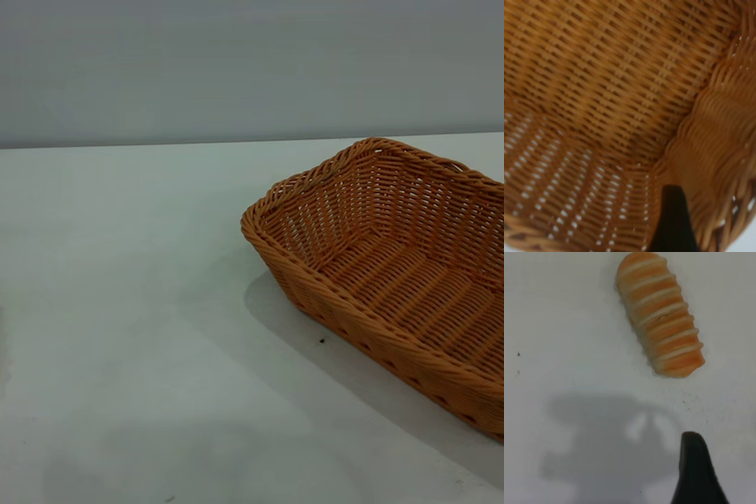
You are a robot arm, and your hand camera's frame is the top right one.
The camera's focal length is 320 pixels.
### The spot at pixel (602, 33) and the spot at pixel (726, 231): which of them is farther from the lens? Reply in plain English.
The spot at pixel (602, 33) is farther.

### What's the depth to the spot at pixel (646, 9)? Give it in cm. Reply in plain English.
Looks like 20.6 centimetres.

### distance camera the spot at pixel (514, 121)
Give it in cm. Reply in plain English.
Roughly 21.1 centimetres.

